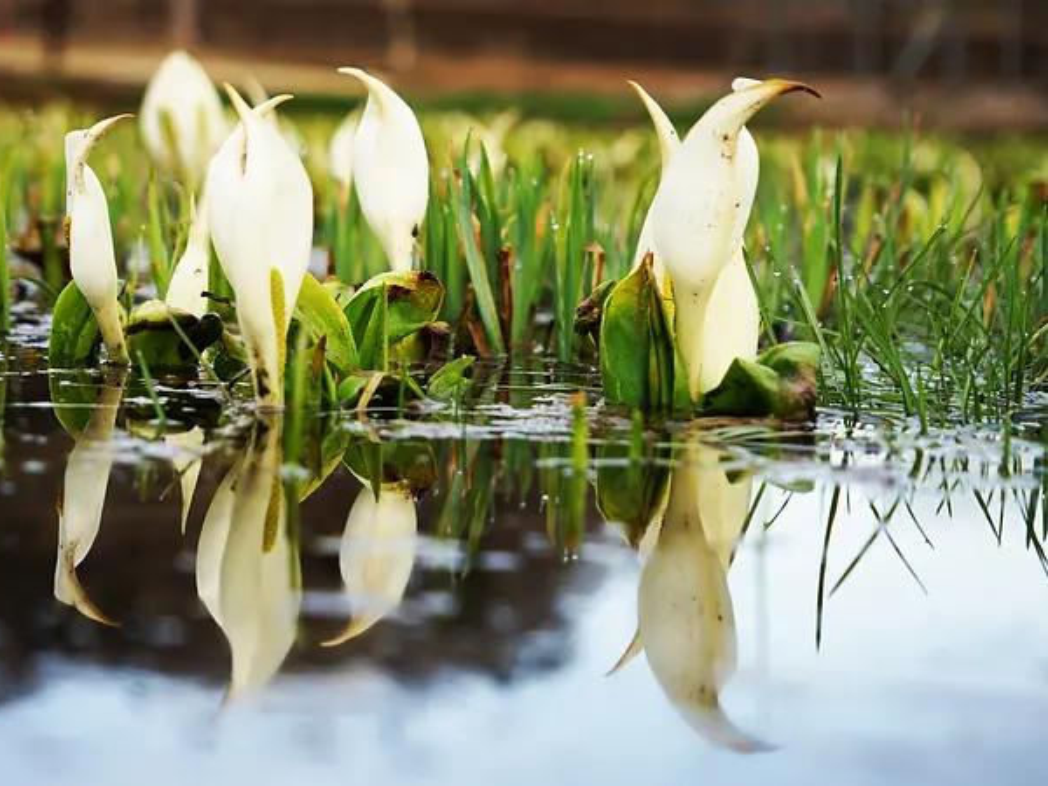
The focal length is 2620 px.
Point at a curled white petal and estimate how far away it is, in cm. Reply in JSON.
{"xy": [390, 170], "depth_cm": 131.1}
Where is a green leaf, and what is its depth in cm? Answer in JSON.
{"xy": [477, 264], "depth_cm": 142.3}
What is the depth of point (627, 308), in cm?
120.6
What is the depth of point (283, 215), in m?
1.15
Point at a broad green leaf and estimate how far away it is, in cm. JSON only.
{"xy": [627, 341], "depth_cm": 122.8}
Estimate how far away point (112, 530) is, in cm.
101.8
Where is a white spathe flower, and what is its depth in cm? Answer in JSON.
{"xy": [708, 212], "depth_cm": 113.7}
